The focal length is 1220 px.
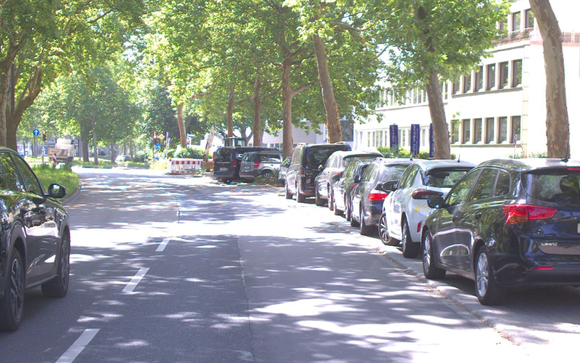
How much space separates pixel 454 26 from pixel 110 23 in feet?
150

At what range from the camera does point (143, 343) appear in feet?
32.2

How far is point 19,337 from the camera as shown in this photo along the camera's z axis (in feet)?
32.8

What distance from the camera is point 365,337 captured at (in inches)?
391

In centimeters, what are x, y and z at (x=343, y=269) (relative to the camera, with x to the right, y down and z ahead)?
(71, 116, 1622)

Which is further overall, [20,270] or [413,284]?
[413,284]

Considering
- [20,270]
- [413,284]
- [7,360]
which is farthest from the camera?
[413,284]

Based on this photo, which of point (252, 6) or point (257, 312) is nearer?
point (257, 312)

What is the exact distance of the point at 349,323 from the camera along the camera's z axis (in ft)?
35.5

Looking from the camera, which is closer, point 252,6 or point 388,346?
point 388,346

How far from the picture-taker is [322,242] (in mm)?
21163

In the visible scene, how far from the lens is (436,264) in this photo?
14.8 m

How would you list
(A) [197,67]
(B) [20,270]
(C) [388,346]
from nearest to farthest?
(C) [388,346] < (B) [20,270] < (A) [197,67]

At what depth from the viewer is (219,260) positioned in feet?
57.5

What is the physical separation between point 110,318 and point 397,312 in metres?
2.70

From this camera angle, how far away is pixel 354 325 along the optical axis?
1065 cm

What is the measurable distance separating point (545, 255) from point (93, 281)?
224 inches

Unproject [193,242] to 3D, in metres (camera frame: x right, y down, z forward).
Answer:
(-1.70, 1.07, 21.46)

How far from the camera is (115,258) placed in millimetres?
18202

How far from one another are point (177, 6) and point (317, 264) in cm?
5323

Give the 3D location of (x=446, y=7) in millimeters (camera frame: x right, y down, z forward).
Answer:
(4201, -4626, 32645)

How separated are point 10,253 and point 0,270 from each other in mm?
447

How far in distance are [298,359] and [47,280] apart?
3.86 meters
